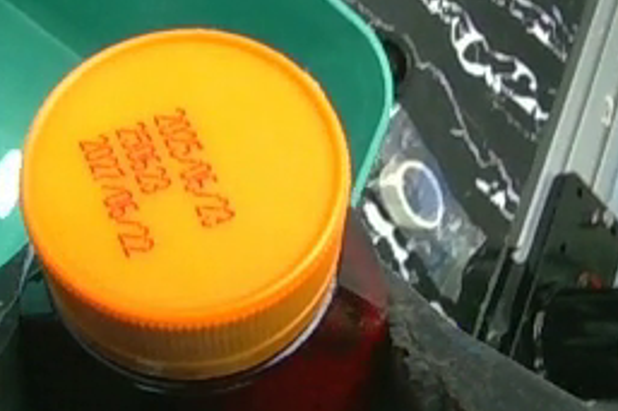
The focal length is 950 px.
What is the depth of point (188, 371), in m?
0.084
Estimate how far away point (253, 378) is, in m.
0.090
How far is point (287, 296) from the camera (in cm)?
7.7
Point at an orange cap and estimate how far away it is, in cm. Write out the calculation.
Position in the image: (183, 159)
Opposite edges: (175, 378), (193, 30)
Span in the image = sqrt((193 - 175)^2 + (378 - 30)^2) = 348 px
True span ≈ 3.1 cm
Distance = focal length * true span / span in the image = 950 * 3.1 / 348 = 8.5 cm
